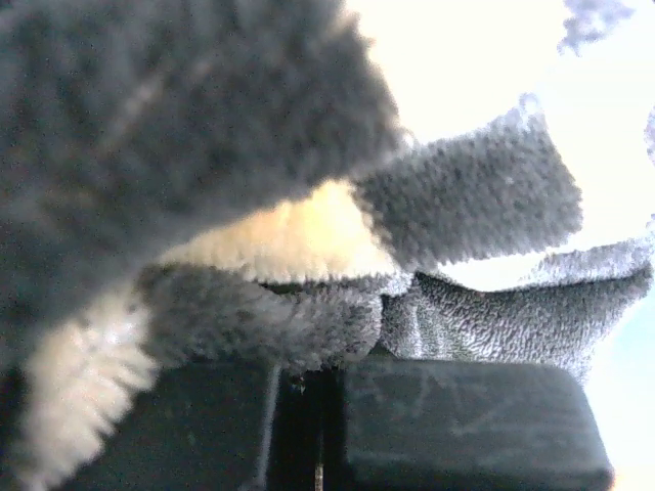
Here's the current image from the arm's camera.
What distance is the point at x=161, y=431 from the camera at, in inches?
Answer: I'd estimate 1.2in.
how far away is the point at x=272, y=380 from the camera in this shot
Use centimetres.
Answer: Close to 3.5cm.
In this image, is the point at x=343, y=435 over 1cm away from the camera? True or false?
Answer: True.
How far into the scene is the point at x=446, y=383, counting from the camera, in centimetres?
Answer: About 3.3cm from the camera.
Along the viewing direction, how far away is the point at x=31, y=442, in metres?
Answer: Roughly 0.030m.
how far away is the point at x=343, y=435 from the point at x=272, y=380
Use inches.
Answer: They're about 0.3in apart.
